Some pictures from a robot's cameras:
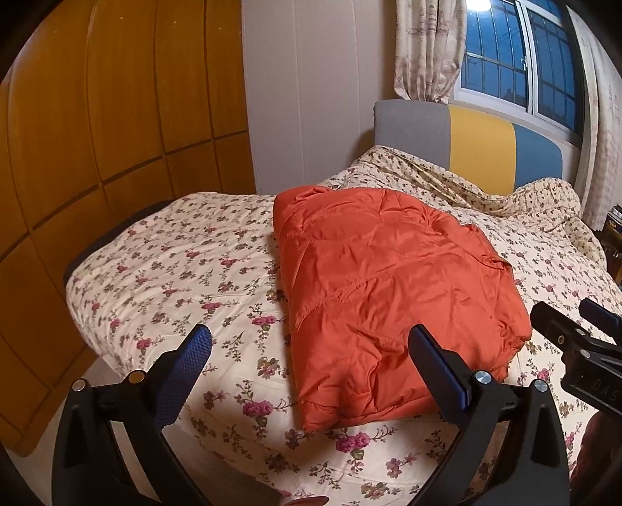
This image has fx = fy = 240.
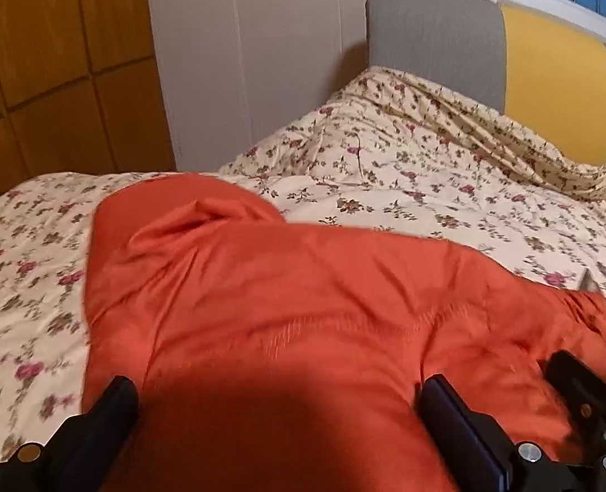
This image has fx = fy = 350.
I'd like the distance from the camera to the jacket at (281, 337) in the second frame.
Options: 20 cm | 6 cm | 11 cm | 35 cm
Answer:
11 cm
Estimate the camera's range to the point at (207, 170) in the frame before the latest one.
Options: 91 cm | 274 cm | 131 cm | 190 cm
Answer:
131 cm
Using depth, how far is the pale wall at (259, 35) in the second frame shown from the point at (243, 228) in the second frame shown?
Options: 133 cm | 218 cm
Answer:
133 cm
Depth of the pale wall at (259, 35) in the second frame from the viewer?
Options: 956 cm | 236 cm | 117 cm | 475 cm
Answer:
117 cm
